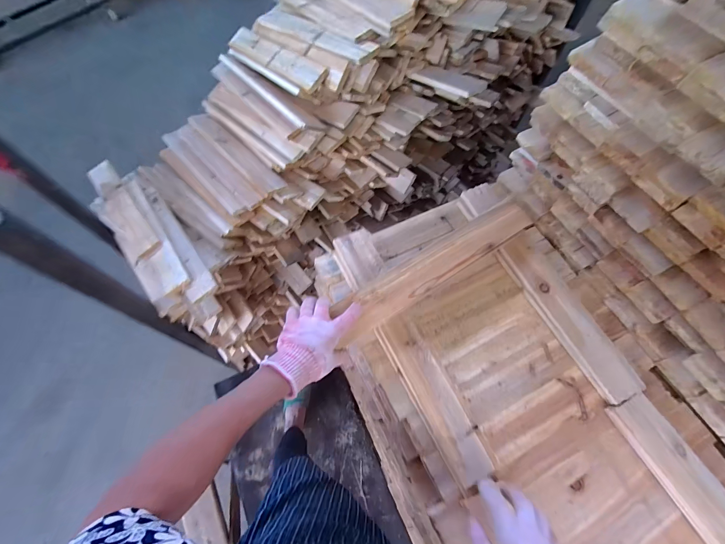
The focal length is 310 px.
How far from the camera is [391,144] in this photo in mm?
998

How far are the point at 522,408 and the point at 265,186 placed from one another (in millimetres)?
798

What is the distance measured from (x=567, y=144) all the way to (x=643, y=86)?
4.82 inches

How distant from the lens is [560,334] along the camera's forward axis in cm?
61.0

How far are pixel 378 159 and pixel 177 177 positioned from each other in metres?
0.666

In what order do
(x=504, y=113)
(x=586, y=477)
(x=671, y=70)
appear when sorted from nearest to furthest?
(x=671, y=70)
(x=586, y=477)
(x=504, y=113)

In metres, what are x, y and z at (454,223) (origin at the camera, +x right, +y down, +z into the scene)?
(0.212, -0.112, 0.719)

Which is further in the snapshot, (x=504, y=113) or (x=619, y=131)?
(x=504, y=113)

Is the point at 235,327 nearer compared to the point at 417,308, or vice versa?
the point at 417,308

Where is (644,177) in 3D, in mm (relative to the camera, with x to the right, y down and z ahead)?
(434, -145, 479)

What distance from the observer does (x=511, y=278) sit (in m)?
0.670

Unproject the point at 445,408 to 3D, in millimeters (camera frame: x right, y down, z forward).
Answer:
(144, 236, 537)

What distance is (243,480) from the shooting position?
1.090 meters

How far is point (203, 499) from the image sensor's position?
1321 millimetres

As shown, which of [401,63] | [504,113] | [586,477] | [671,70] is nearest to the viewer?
[671,70]

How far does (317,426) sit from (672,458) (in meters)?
0.995

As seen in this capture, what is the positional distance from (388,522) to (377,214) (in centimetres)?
109.7

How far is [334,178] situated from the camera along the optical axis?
1.005 meters

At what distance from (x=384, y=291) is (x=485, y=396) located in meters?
0.275

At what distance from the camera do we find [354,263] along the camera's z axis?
640 mm

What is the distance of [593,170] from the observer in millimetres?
546

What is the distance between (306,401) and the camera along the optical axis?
1.190 m

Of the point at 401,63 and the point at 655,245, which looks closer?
the point at 655,245
